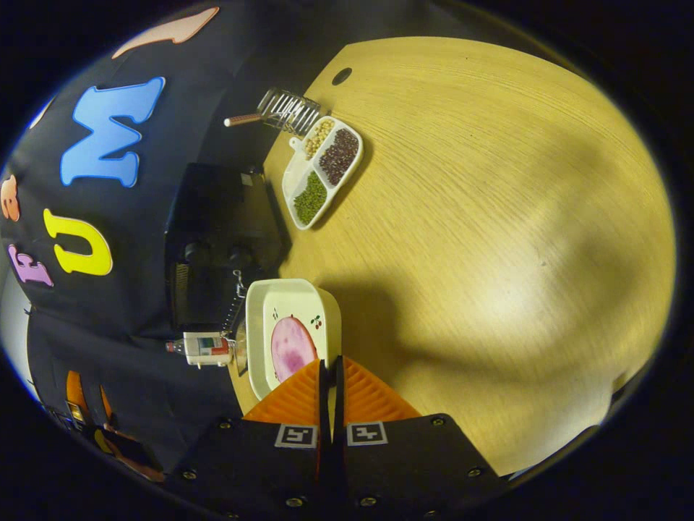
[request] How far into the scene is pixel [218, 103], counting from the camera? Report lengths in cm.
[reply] 33.3 cm
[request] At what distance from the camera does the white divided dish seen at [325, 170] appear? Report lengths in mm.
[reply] 270 mm
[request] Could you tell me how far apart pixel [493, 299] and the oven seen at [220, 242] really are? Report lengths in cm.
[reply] 31.9 cm
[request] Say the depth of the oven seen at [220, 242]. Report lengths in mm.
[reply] 287 mm
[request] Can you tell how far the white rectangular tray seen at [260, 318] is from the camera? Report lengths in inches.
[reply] 9.8 in
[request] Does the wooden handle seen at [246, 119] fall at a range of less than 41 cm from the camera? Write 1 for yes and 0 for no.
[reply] 1
